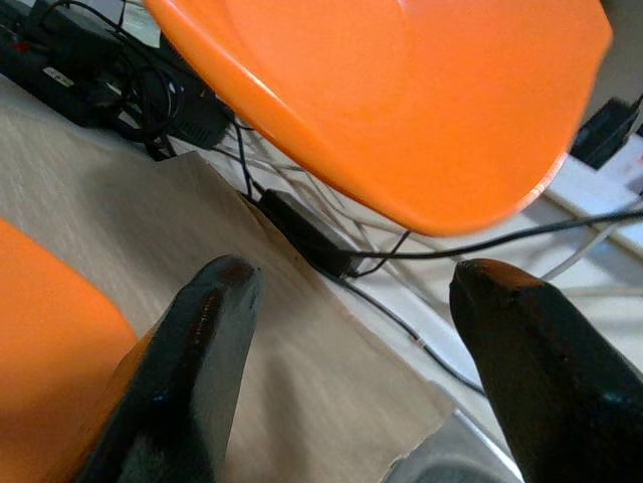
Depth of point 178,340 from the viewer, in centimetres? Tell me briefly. Point 178,340 has a depth from the camera of 6.4 cm.
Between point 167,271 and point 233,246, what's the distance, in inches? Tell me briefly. Measured point to point, point 167,271 and point 233,246 are 3.8 in apart.
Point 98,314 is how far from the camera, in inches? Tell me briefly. From where the picture was taken, point 98,314 is about 6.6 in away.
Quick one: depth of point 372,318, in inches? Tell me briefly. The camera sees point 372,318 at a depth of 16.2 in.
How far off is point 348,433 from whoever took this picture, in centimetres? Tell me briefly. The distance between the lens and point 348,433 is 21.2 cm.
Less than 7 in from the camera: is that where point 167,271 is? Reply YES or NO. NO
